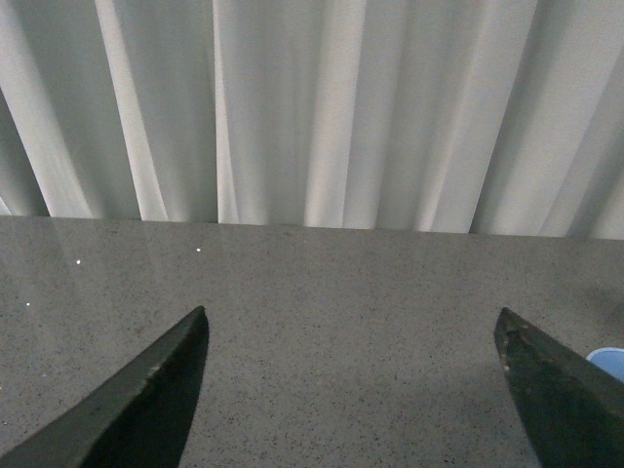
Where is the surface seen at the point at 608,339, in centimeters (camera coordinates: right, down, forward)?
(35.8, 12.1, 46.5)

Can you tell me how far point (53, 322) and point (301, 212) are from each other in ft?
1.288

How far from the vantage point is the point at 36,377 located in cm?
38.9

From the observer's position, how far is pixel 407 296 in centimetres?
52.1

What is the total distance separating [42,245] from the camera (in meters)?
0.596

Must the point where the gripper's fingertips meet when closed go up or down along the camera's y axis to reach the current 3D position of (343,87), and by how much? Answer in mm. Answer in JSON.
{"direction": "up", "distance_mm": 228}

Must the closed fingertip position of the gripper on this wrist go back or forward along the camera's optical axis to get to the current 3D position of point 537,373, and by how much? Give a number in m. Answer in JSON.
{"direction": "back", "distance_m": 0.020}

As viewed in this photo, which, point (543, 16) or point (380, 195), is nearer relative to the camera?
point (543, 16)

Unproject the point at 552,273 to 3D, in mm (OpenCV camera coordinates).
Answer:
(360, 51, 578)

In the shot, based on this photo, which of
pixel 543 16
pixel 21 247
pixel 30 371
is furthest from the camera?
pixel 21 247

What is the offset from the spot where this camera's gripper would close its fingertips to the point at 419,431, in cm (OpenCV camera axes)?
(9.0, 15.5, 25.4)

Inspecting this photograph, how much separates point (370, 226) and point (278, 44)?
317 millimetres

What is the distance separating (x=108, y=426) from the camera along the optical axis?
6.1 cm

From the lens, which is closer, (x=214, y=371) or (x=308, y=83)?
(x=214, y=371)

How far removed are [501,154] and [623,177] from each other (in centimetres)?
21.4

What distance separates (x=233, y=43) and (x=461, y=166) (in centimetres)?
36.8

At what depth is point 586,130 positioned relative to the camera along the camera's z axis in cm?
55.6

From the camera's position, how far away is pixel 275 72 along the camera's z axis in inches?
21.54

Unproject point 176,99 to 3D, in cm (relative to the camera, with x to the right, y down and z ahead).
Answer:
(-19.7, -20.4, 56.7)

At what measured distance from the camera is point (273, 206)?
0.666 m

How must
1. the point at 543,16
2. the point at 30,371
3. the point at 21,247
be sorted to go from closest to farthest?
the point at 30,371 < the point at 543,16 < the point at 21,247

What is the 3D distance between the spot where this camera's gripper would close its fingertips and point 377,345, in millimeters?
362

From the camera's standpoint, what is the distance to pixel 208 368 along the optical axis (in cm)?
40.9

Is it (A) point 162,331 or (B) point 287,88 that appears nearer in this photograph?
(A) point 162,331

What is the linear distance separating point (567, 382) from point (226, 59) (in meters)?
0.527

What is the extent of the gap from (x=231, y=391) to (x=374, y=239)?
0.353 metres

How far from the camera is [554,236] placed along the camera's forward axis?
66.9 cm
